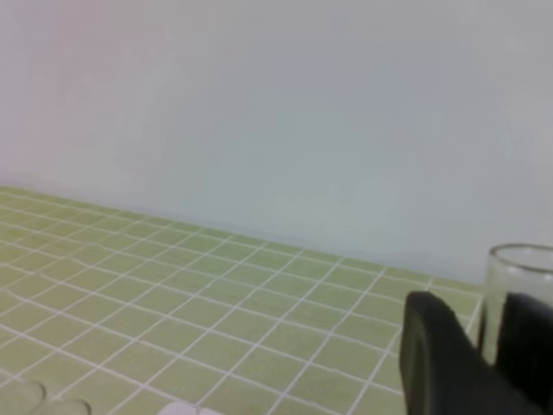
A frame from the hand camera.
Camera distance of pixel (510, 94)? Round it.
About 17 inches.
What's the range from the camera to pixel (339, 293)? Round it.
Depth: 20 inches.
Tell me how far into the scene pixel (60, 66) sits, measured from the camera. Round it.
It's 29 inches away.
